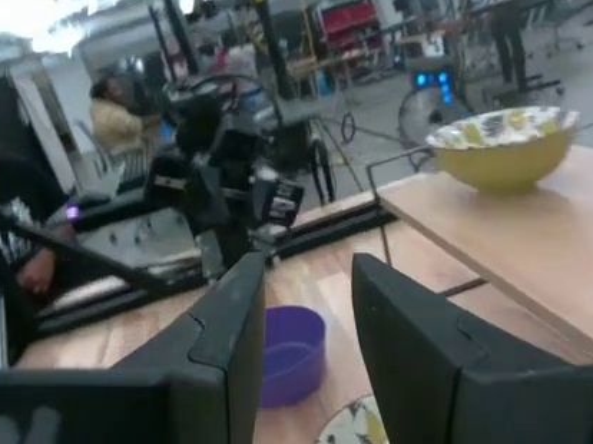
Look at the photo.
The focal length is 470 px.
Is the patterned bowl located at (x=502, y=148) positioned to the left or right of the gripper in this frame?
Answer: right
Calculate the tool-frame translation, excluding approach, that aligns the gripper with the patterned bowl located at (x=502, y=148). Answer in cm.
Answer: right by 17.1, down by 4.0
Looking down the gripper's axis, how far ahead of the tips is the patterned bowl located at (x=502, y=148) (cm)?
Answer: 24.8
